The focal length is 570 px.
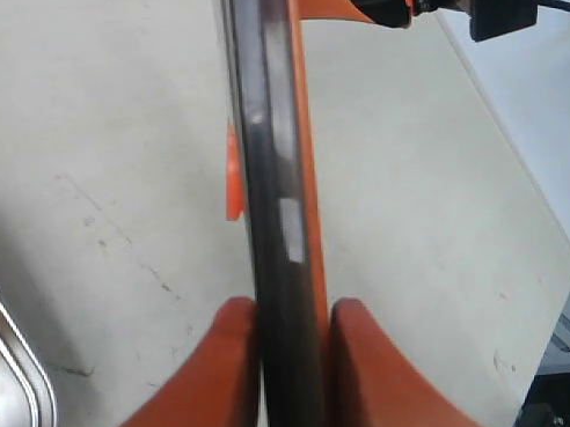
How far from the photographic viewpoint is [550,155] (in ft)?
2.766

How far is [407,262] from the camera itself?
1.734 feet

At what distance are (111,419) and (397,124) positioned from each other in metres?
0.417

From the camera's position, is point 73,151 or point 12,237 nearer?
point 12,237

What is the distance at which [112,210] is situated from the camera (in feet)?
1.178

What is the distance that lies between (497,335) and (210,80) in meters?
0.382

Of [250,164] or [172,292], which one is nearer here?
[250,164]

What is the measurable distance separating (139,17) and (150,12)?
0.043 ft

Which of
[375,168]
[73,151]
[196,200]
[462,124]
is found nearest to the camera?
[73,151]

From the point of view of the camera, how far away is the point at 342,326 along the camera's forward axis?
0.334 ft

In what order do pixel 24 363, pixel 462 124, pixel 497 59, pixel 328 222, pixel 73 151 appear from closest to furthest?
pixel 24 363, pixel 73 151, pixel 328 222, pixel 462 124, pixel 497 59

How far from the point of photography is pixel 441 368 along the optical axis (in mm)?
507

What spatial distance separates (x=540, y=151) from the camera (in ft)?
2.697

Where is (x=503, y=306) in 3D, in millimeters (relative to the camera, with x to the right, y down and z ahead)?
(233, 98, 615)

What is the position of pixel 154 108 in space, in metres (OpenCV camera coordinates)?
(-0.094, -0.076, 0.411)

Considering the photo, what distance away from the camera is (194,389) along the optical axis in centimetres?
8.3

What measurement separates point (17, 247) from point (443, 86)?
560 millimetres

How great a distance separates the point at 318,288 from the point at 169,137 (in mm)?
334

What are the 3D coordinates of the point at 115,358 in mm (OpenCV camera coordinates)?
(-96, 82, 328)

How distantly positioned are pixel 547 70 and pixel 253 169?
1026 mm

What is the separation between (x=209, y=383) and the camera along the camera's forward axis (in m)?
0.084

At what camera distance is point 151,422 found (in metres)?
0.074

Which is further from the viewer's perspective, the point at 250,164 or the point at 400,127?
the point at 400,127
